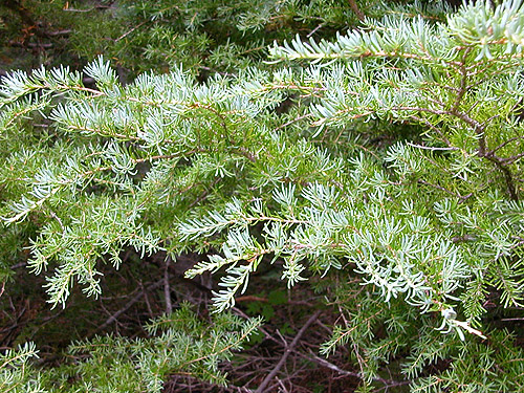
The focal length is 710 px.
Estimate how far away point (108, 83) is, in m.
0.524
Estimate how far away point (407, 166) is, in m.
0.542
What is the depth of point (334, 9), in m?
0.631
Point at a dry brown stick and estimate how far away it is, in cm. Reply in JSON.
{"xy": [127, 307], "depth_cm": 85.7}
